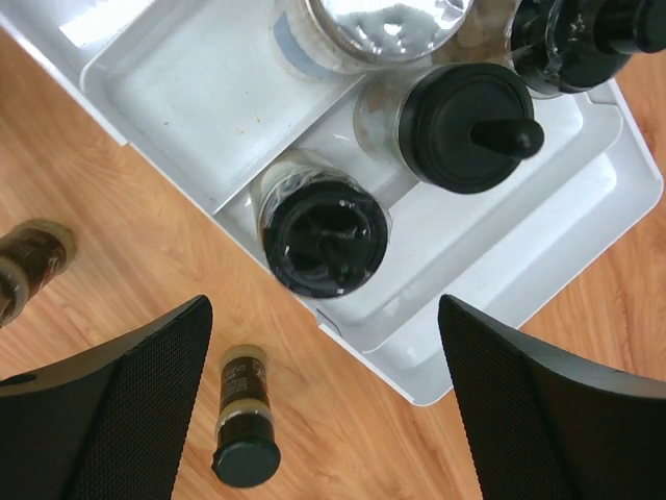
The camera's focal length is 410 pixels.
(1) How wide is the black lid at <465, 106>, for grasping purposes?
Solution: About 6.4 centimeters
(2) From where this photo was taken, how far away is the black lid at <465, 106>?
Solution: About 18.3 centimeters
